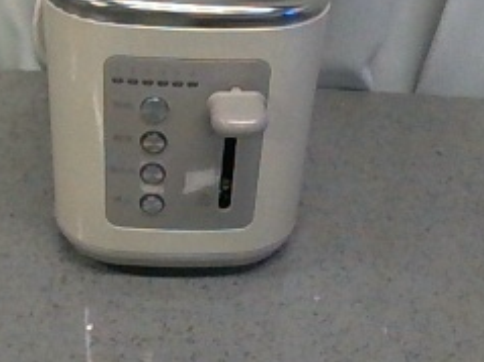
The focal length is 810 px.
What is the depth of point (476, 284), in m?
0.509
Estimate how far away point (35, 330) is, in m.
0.453
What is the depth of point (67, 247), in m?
0.512
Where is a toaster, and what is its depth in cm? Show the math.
Location: (185, 1)
Opposite edges: (46, 58), (317, 77)
Size in the image = √((317 - 46)² + (77 - 58)²) = 272 px
Real size ≈ 14.3 cm
Distance from the camera = focal length × real size / size in the image = 810 × 14.3 / 272 = 42.6 cm
